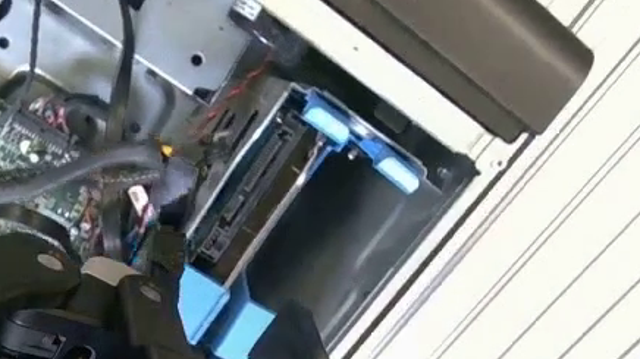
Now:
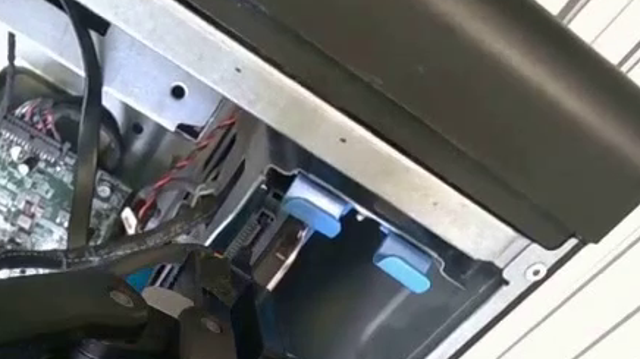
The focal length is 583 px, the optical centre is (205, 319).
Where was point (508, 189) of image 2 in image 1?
[476, 90]
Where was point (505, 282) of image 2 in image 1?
[477, 172]
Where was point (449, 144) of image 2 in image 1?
[433, 52]
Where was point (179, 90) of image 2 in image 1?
[197, 58]
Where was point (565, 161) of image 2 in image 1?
[515, 67]
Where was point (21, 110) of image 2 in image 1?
[34, 106]
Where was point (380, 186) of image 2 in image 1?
[382, 89]
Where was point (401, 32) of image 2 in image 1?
out of view
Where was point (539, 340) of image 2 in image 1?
[484, 326]
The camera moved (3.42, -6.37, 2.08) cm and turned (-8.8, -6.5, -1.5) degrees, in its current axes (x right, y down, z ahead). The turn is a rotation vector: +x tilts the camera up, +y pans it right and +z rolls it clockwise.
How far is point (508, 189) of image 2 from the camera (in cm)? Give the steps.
Match in image 1: (476, 90)
Lens distortion: small
Without the rotation = (476, 90) rotated by (8.8, 6.5, 1.5) degrees = (596, -32)
Disparity in y = -32 - 189 = -221 px
Pixels from centre = -32 - 319 = -351 px
Depth = (focal length × move down - pixels from centre × move ahead) / disparity = (583 × (-6.37) - (-351) × 2.08) / (-221) = (-3713.71 - (-730.08)) / (-221) = -2983.63 / (-221) = 13.5 cm
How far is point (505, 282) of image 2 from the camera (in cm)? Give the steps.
Match in image 1: (477, 172)
Lens distortion: small
Without the rotation = (477, 172) rotated by (8.8, 6.5, 1.5) degrees = (586, 68)
Disparity in y = 68 - 282 = -214 px
Pixels from centre = 68 - 319 = -251 px
Depth = (focal length × move down - pixels from centre × move ahead) / disparity = (583 × (-6.37) - (-251) × 2.08) / (-214) = (-3713.71 - (-522.08)) / (-214) = -3191.63 / (-214) = 14.9 cm
